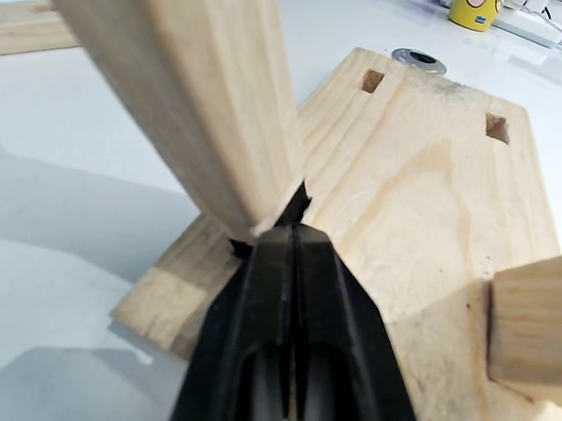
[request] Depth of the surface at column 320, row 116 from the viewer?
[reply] About 15.2 centimetres from the camera.
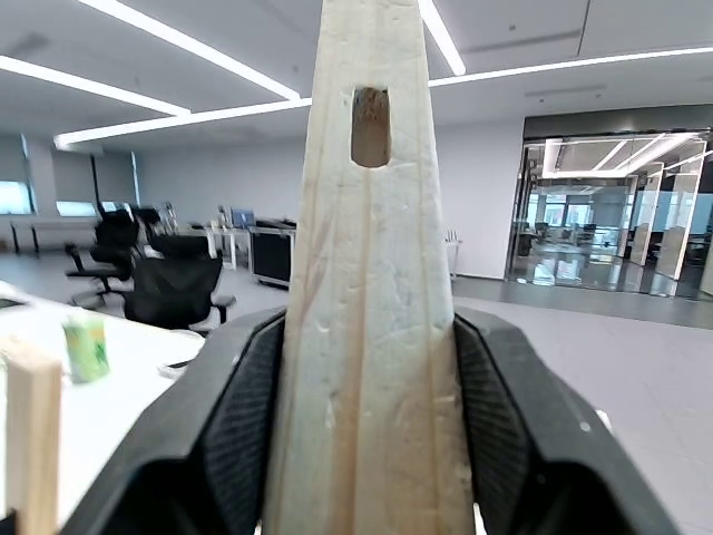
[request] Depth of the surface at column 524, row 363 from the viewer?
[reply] About 6.1 centimetres from the camera.
